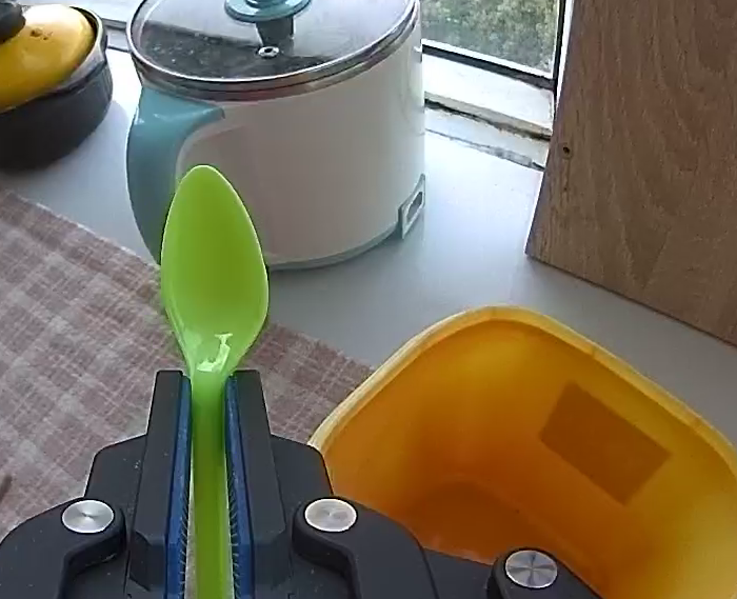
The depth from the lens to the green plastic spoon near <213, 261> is 0.13 metres.
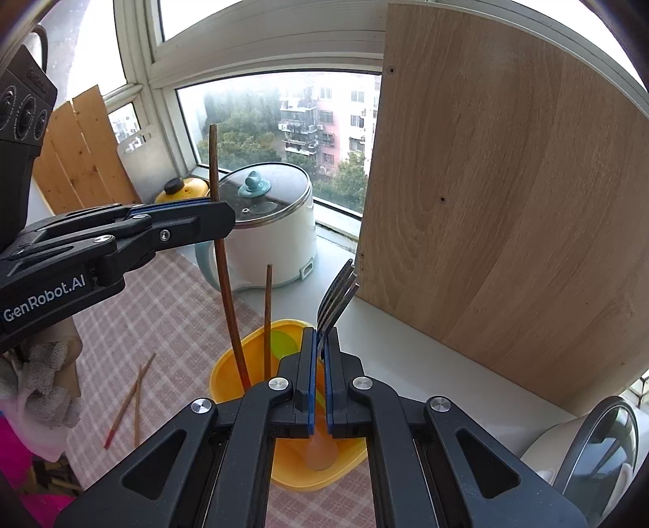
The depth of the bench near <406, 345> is 0.34 metres.
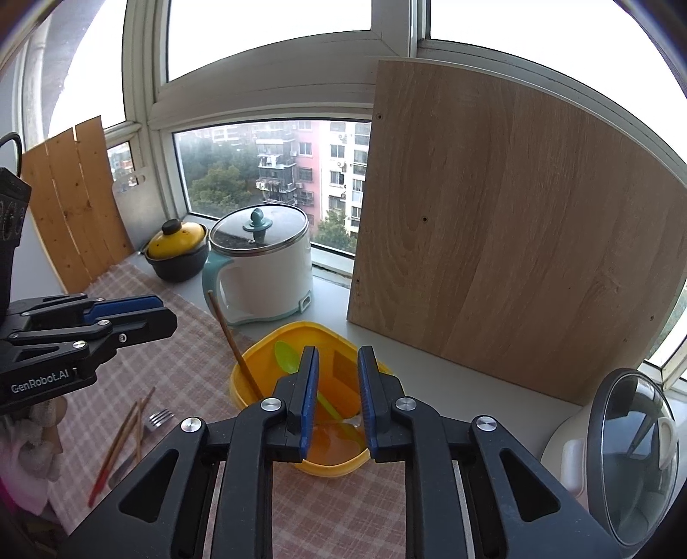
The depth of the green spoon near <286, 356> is 0.26 metres.
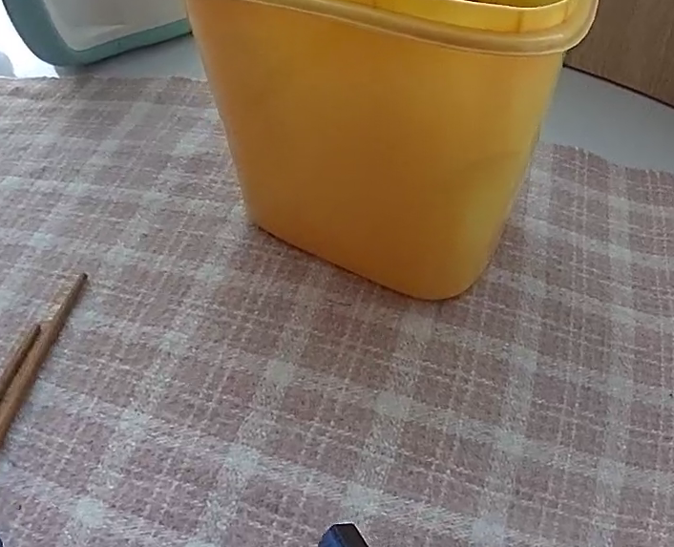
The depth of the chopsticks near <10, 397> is 0.22 metres.
